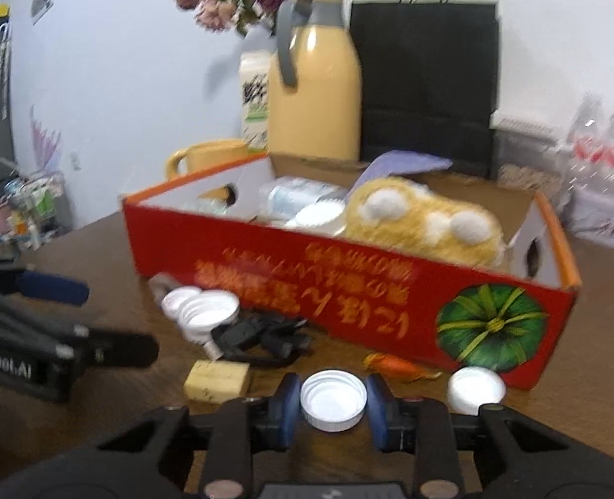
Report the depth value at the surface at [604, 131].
43.5 centimetres
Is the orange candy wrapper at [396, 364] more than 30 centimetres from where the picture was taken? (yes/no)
no
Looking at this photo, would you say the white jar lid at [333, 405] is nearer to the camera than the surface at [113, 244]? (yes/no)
yes
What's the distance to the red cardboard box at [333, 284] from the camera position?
20.8 centimetres
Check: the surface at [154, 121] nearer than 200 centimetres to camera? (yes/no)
yes
